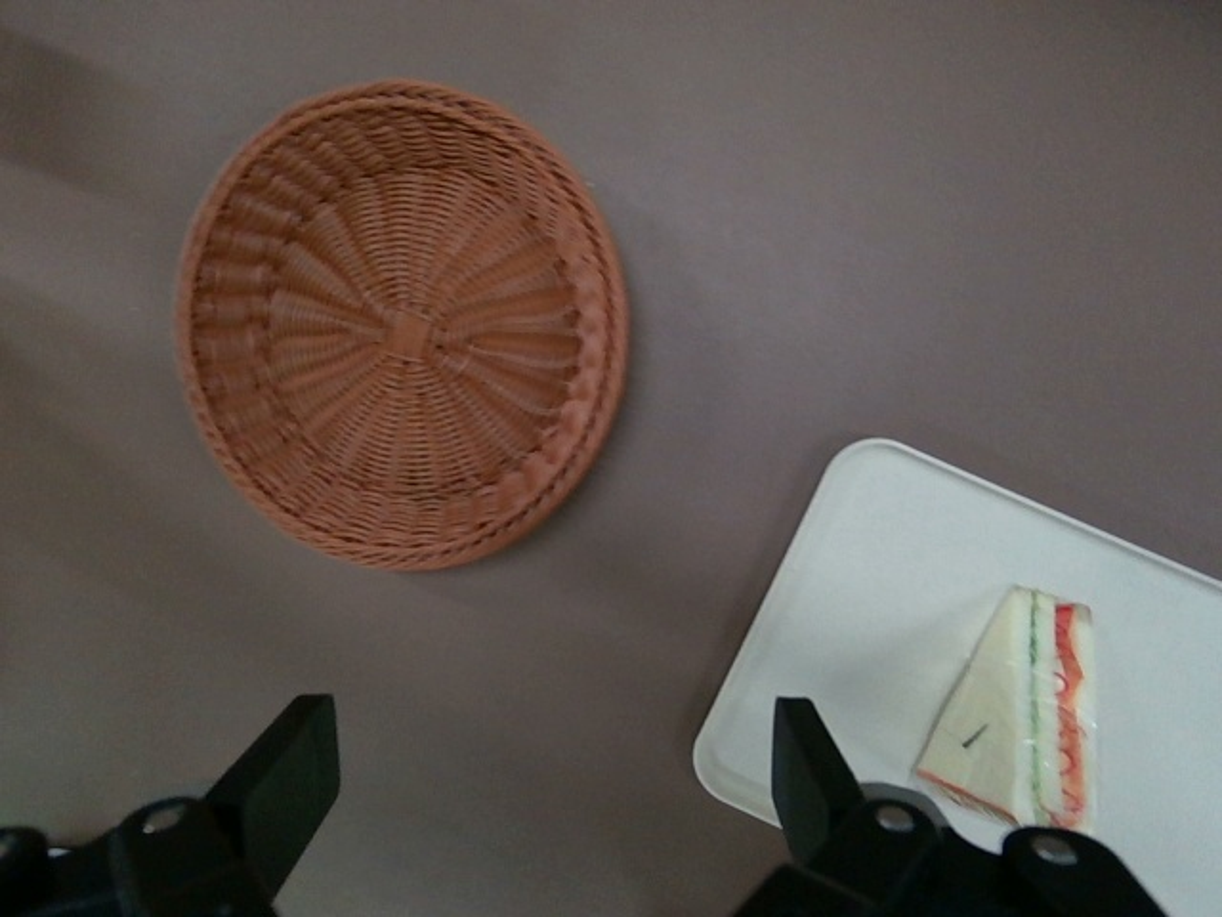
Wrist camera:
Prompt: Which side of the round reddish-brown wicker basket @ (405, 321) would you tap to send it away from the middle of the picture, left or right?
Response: right

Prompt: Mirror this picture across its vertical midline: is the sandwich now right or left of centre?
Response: left

